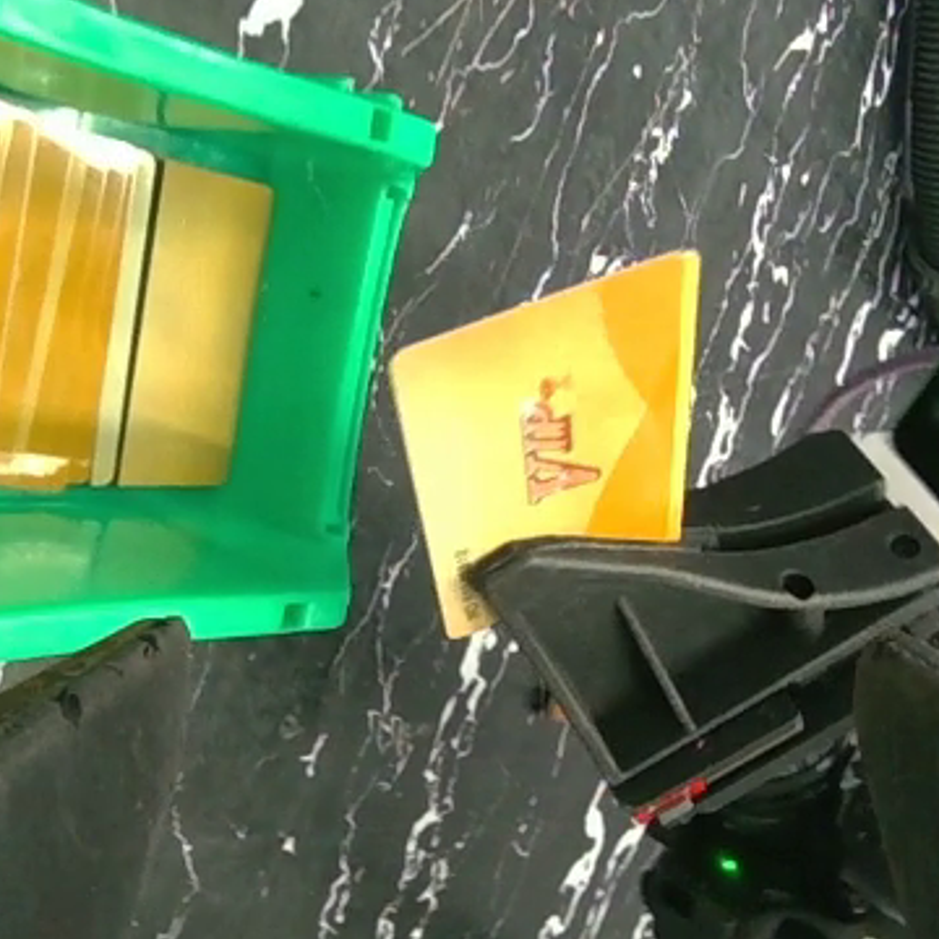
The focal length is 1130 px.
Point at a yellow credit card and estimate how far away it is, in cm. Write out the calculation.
Location: (543, 397)
Edges: (417, 498), (689, 399)
Span in pixels = sqrt((689 - 417)**2 + (498 - 399)**2) = 289 px
Physical span ~ 5.5 cm
Depth = focal length * physical span / span in pixels = 1130 * 5.5 / 289 = 21.5 cm
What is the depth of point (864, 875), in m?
0.34
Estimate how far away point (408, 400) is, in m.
0.19
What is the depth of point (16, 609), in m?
0.21
